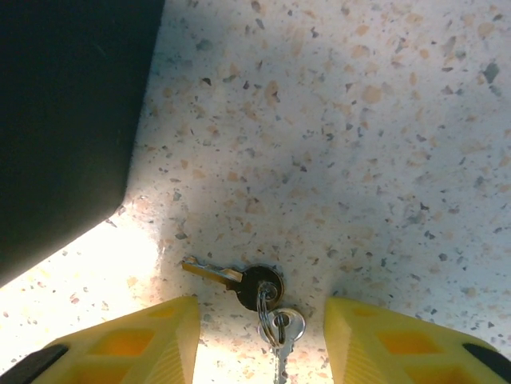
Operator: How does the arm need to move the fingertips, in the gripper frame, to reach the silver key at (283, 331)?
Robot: 0.7 cm right / 0.5 cm down / 0.3 cm back
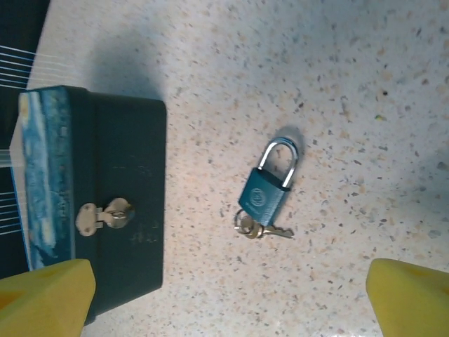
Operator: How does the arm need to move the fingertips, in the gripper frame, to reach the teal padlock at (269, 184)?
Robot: 2.1 cm right / 0.2 cm up / 5.9 cm forward
